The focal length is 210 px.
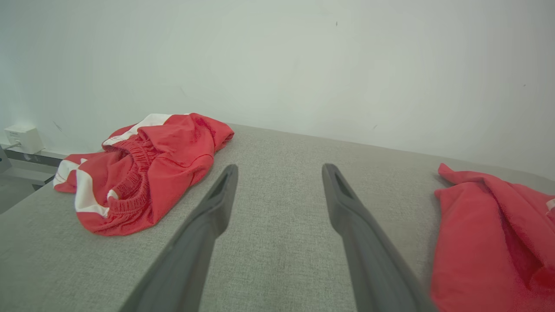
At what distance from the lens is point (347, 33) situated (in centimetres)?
51.6

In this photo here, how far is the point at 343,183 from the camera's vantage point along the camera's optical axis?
0.090 meters

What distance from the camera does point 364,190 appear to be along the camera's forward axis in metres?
0.302

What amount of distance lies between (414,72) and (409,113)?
113 millimetres

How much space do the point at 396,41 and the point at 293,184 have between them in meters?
0.496

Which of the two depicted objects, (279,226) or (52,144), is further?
(52,144)

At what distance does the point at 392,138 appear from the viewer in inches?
24.99

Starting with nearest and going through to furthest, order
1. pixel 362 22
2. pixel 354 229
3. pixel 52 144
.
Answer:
1. pixel 354 229
2. pixel 362 22
3. pixel 52 144

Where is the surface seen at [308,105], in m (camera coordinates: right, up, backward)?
(0.086, 0.173, -0.600)

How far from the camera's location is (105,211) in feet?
0.674

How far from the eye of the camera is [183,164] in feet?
0.881

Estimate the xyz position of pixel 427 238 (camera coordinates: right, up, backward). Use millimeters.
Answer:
(177, -88, -244)

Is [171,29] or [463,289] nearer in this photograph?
[463,289]

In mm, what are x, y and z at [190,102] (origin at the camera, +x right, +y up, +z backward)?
(-259, 185, -607)

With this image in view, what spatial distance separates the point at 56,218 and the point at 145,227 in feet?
0.345

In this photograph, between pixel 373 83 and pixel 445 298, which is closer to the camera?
pixel 445 298

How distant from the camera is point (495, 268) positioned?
7.16 inches

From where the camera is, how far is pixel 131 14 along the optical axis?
50.9 cm

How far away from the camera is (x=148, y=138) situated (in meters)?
0.297

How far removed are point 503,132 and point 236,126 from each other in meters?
0.794

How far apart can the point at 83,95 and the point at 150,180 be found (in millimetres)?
638

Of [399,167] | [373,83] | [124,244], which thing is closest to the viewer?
[124,244]

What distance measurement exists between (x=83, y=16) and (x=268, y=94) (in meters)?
0.531
